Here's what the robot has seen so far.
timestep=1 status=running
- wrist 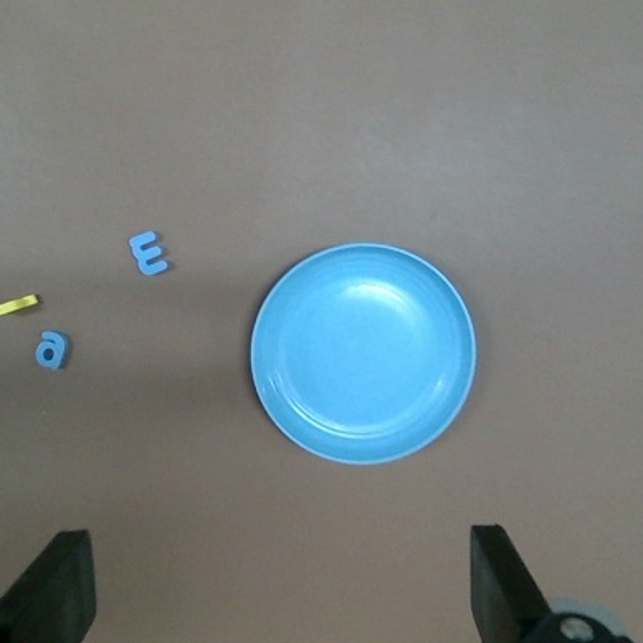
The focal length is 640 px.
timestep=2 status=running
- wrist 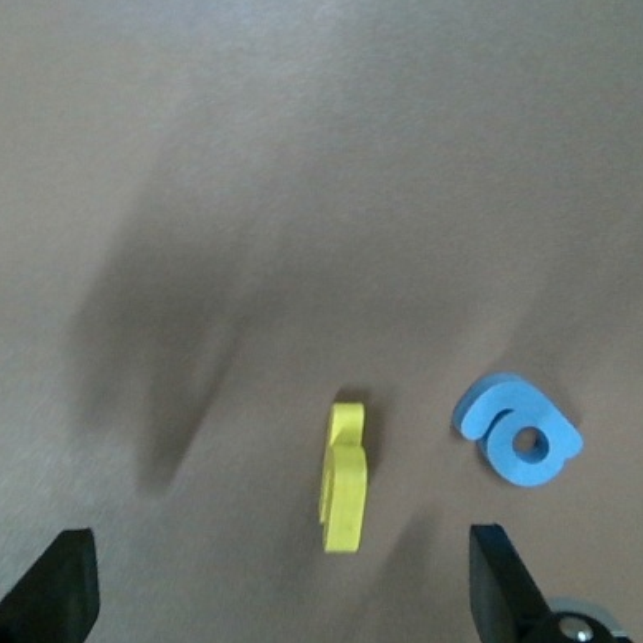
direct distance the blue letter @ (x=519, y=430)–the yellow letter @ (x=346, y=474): 2.2 inches
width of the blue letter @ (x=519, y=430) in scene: 0.9 inches
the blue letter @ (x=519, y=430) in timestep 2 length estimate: 1.4 inches
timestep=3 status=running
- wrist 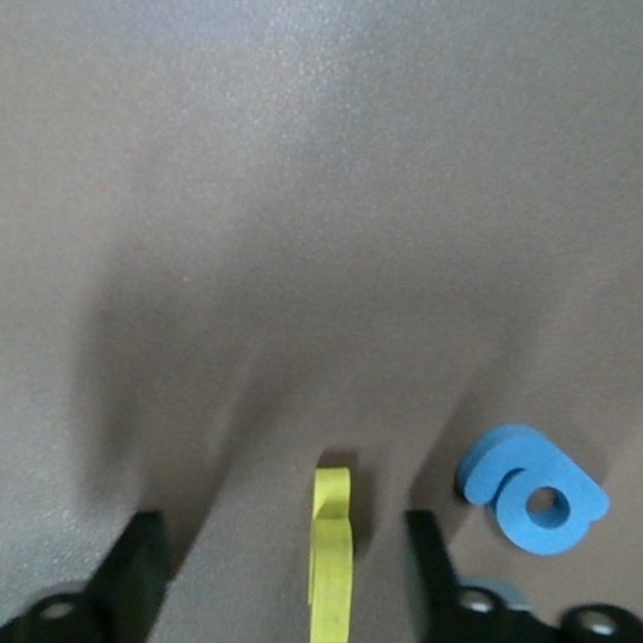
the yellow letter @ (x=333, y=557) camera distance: 5.4 inches
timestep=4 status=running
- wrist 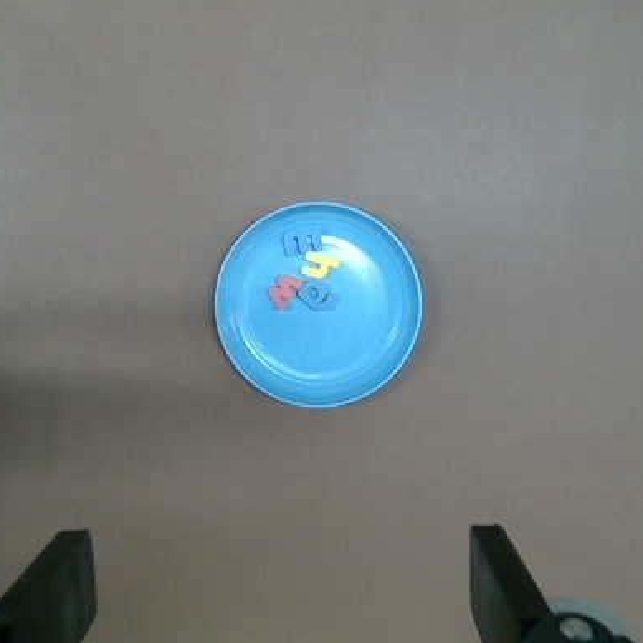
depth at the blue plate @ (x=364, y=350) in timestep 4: 24.8 inches
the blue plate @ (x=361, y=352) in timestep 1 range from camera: 22.8 inches
